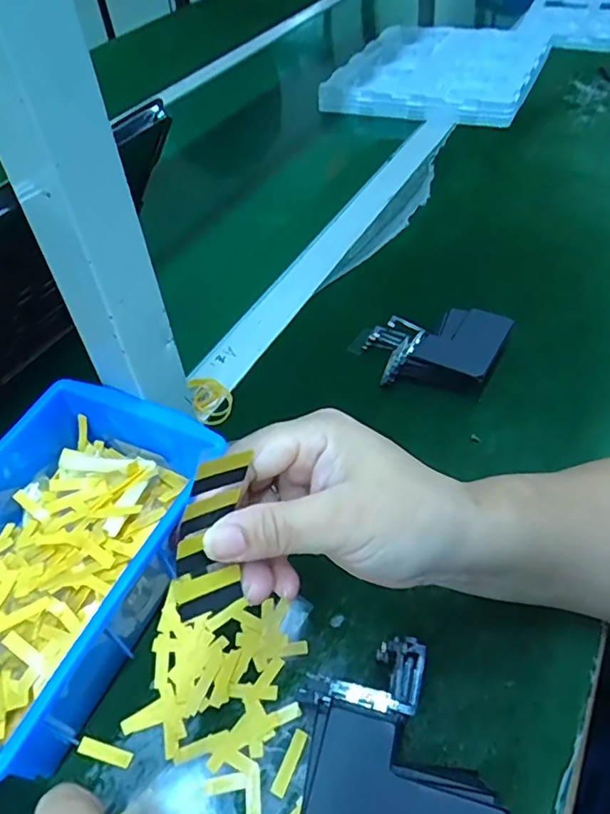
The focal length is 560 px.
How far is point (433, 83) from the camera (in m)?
0.833
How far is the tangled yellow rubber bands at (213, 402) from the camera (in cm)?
45.0
